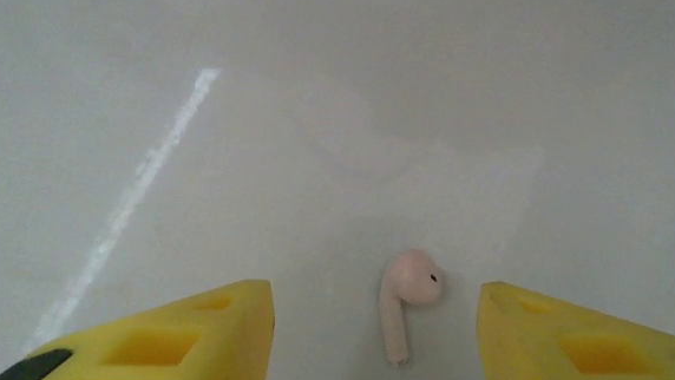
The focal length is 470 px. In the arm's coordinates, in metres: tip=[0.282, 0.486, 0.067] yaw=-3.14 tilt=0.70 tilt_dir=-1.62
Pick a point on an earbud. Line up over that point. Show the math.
Earbud: at (412, 281)
Spot straight below the gripper: (367, 283)
Error right in the picture ≈ 0.013 m
Error up in the picture ≈ 0.001 m
Picture right, in the arm's axes = (cos(yaw), sin(yaw)) = (cos(-3.14), sin(-3.14)) = (-1.000, -0.002)
Picture up, in the arm's axes = (-sin(yaw), cos(yaw)) = (0.002, -1.000)
Move = error right × picture right + error up × picture up = 0.013 × (-1.000, -0.002) + 0.001 × (0.002, -1.000) = (-0.013, -0.001) m
New position = tip + move = (0.282, 0.486) + (-0.013, -0.001) = (0.269, 0.485) m
Length of the move = √((-0.013)² + (-0.001)²) = 0.013 m
Lined up before moving (within 0.02 m)? 0.013 < 0.02, so yes
